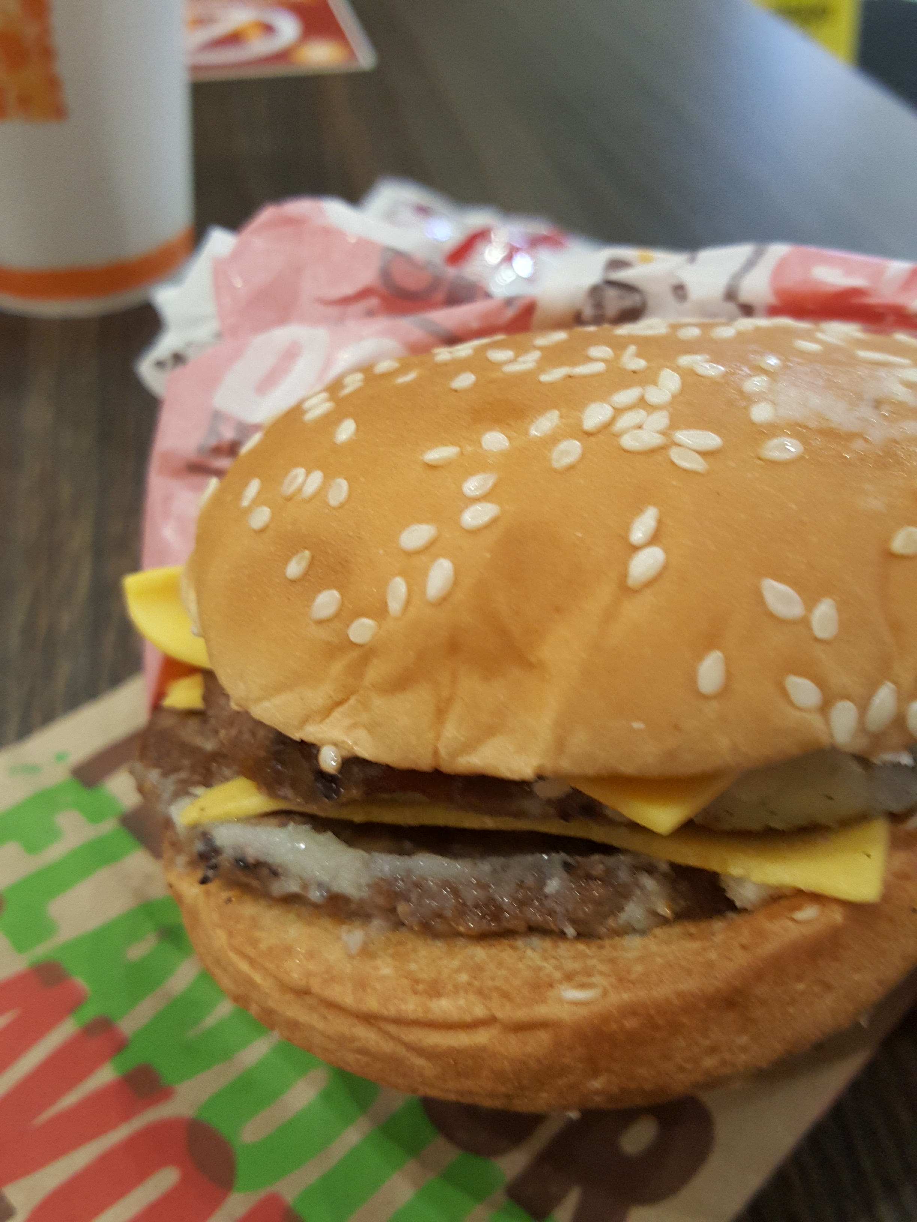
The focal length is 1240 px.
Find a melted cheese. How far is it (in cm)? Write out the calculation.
Location: (685, 846)
Edge pixels: (186, 806), (880, 865)
Span in pixels = sqrt((880 - 186)^2 + (865 - 806)^2) = 697 px
Real span ≈ 8.5 cm
Distance = focal length * real span / span in pixels = 1240 * 8.5 / 697 = 15.1 cm
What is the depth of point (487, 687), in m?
0.143
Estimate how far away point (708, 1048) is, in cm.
14.7
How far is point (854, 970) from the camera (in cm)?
14.8
